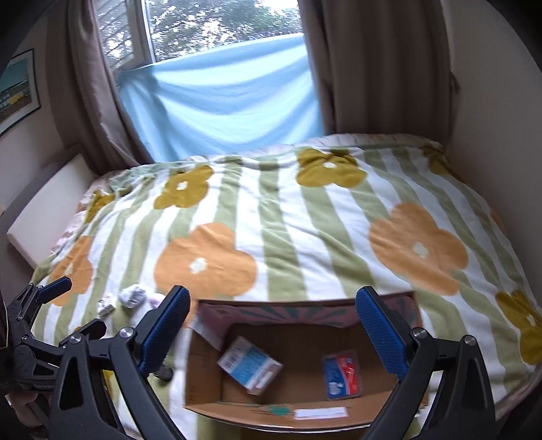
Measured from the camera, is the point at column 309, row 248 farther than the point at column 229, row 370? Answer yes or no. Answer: yes
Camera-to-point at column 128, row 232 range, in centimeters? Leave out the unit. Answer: 57.6
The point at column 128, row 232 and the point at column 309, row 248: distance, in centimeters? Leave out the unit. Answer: 57.2
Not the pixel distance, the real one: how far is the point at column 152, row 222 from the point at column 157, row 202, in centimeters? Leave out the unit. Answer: 14.9
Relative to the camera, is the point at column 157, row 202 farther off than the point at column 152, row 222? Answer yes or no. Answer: yes
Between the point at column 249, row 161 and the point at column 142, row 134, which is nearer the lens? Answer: point at column 249, row 161
